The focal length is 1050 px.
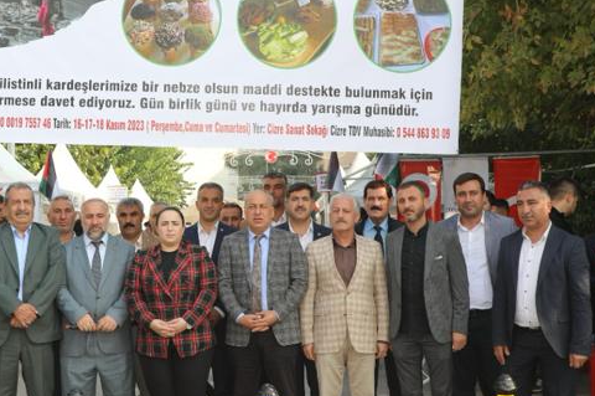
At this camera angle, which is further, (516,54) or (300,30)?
(516,54)

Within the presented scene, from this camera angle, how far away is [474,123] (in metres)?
16.6

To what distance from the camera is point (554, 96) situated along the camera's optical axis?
12.5 m

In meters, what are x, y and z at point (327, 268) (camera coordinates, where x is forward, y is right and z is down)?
(7.86, 0.22, 0.52)

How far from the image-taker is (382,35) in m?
6.86

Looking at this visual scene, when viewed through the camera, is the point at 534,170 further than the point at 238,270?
Yes

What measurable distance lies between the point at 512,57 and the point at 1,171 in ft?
36.9

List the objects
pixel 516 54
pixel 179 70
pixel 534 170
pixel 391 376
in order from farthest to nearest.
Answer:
1. pixel 534 170
2. pixel 516 54
3. pixel 391 376
4. pixel 179 70

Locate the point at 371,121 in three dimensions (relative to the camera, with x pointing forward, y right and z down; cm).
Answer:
(682, 47, -50)

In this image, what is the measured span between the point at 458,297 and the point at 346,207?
106 cm

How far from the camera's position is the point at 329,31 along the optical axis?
6.86m

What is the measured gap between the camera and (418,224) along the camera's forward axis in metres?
8.02

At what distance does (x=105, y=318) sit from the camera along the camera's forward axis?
7.76m

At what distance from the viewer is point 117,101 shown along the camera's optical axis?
22.2 ft

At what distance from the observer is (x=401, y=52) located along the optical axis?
22.6ft

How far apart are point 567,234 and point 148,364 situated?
322 centimetres

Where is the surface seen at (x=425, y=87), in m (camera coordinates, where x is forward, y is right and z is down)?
(6.88, 0.83, -0.72)

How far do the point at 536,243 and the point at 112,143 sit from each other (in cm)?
313

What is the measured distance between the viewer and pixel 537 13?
10.7 m

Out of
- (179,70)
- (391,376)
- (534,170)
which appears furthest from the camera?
(534,170)

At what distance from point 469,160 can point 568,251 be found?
7760mm

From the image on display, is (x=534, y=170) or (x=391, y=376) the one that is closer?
(x=391, y=376)

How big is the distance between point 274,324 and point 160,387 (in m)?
0.98
